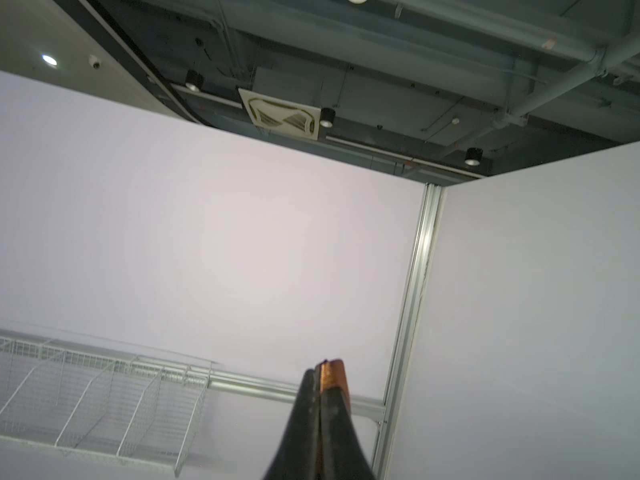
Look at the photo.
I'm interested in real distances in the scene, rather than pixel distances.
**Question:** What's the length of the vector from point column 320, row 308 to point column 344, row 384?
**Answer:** Roughly 23.8 inches.

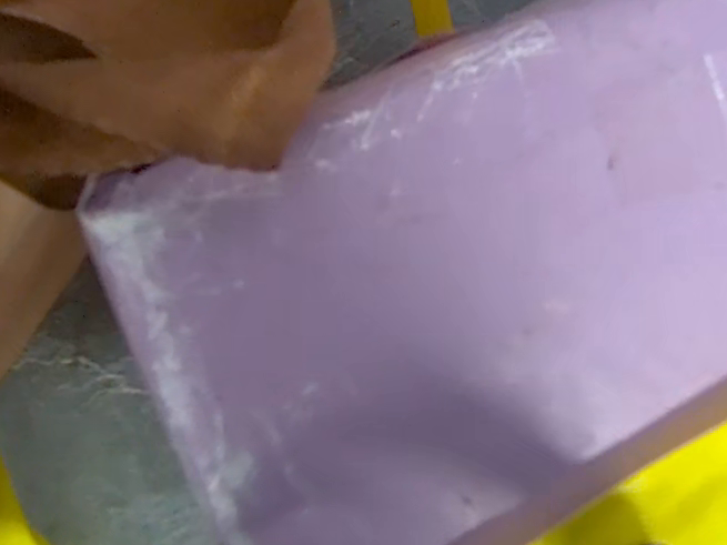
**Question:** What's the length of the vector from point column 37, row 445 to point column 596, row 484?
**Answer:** Roughly 4.6 inches.

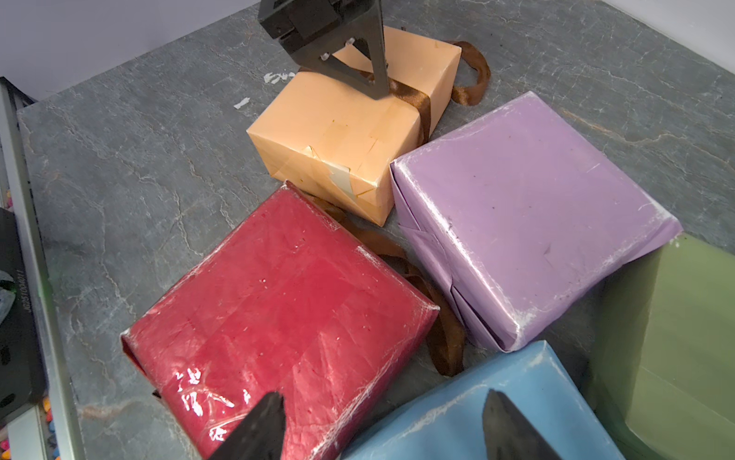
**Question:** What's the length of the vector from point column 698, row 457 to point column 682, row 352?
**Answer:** Roughly 1.9 inches.

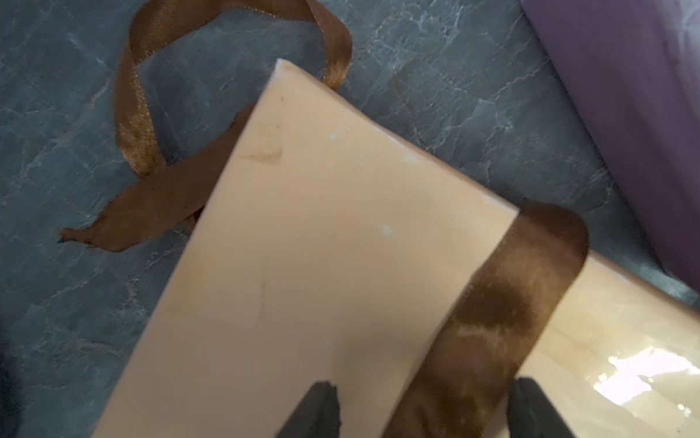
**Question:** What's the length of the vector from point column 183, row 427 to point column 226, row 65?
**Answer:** Roughly 4.9 inches.

